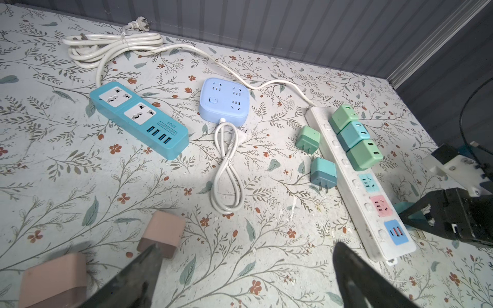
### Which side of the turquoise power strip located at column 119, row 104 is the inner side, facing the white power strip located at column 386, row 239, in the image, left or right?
right

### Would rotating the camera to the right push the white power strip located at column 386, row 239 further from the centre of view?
no

